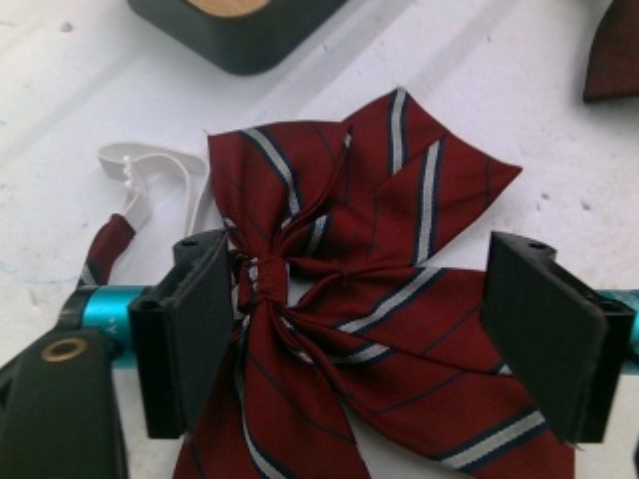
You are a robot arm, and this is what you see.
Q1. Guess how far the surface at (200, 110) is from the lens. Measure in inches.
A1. about 7.2 in

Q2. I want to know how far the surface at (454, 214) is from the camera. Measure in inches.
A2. about 5.9 in

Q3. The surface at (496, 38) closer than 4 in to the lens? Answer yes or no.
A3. no

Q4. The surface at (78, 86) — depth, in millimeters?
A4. about 193 mm

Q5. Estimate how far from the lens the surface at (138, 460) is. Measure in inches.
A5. about 5.1 in

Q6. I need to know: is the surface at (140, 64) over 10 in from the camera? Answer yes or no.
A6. no

